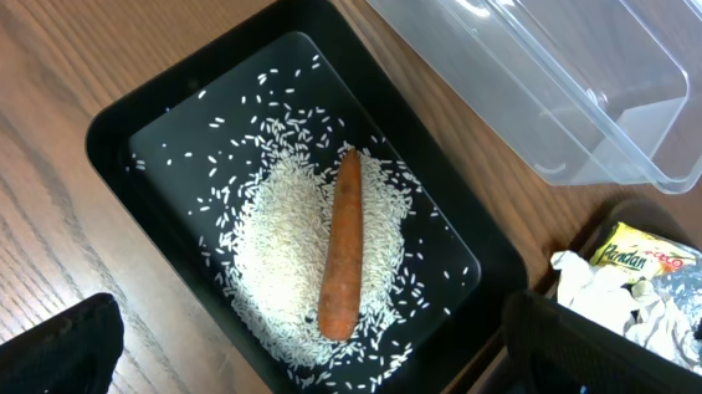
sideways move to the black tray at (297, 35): left: 0.9 centimetres
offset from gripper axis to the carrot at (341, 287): right: 2.1 centimetres / down: 11.2 centimetres
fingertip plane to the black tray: 24.9 centimetres
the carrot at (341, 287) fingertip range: 17.5 centimetres
